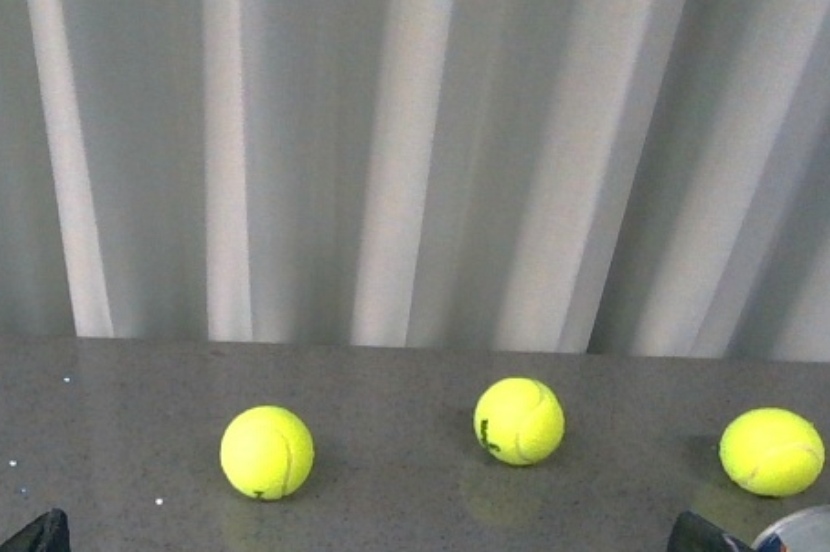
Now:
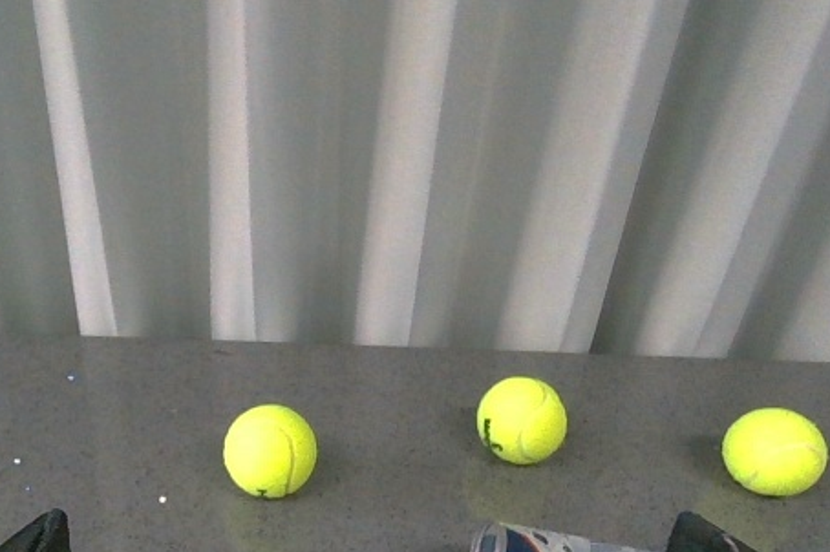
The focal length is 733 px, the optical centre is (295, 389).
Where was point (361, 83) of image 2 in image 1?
[357, 83]
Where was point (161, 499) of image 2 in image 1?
[158, 501]
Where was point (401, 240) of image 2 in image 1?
[398, 240]
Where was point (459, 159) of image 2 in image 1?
[456, 160]
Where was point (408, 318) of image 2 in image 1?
[405, 319]
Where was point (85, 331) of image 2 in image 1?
[81, 332]
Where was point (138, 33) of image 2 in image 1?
[133, 34]
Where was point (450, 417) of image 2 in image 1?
[447, 418]
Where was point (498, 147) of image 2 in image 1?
[494, 147]
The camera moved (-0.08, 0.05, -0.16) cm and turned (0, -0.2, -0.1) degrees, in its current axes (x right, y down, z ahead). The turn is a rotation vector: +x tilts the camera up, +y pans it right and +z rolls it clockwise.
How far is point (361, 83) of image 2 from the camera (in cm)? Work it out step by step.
Match in image 1: (357, 83)
Lens distortion: small
Without the rotation = (357, 83) rotated by (0, 0.2, 0.1) degrees = (360, 83)
Disparity in x = 360 - 361 = -1 px, too small to triangulate
Depth by eye ≈ 62.2 cm
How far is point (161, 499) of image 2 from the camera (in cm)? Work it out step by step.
Match in image 1: (158, 501)
Lens distortion: small
Without the rotation = (158, 501) rotated by (0, 0.2, 0.1) degrees = (160, 501)
Disparity in y = 501 - 499 = 2 px, too small to triangulate
Depth by eye ≈ 52.9 cm
